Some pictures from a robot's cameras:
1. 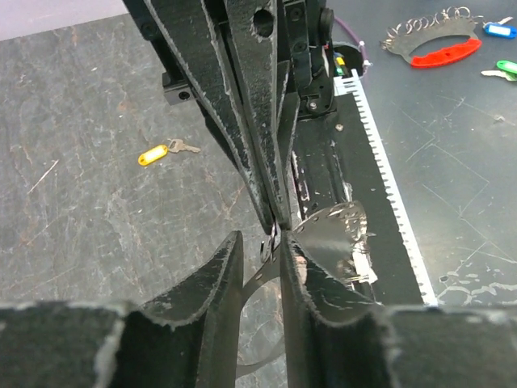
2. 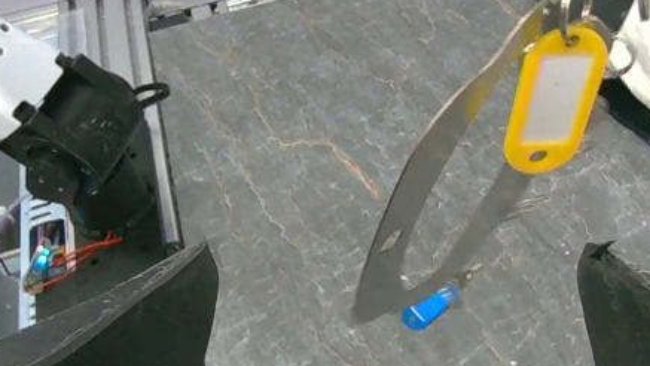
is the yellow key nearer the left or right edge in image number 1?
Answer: left
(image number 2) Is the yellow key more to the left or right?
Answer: right
